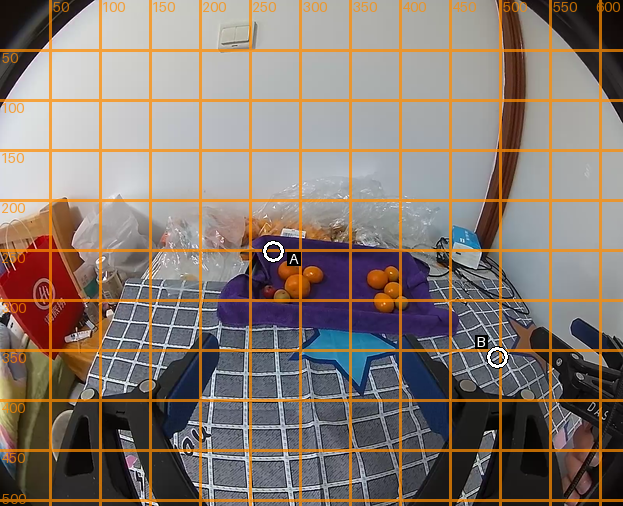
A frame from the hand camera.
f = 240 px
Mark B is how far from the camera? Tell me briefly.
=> That's 0.30 metres.
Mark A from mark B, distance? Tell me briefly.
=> Roughly 0.49 metres in a straight line.
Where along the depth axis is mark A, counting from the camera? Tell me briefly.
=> 0.50 metres or so.
